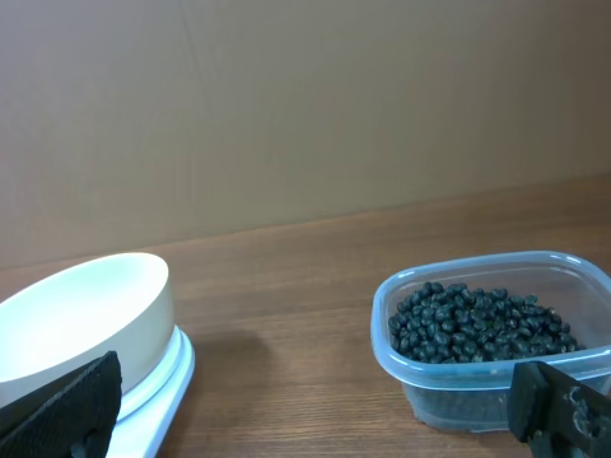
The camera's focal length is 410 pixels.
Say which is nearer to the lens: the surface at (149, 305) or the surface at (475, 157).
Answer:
The surface at (149, 305), it seems.
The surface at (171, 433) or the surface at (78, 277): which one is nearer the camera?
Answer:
The surface at (171, 433) is closer to the camera.
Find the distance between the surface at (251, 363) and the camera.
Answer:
Somewhere near 38.3 cm.
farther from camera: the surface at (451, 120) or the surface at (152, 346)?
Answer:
It's the surface at (451, 120).
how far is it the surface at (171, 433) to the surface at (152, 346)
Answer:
roughly 7.3 cm
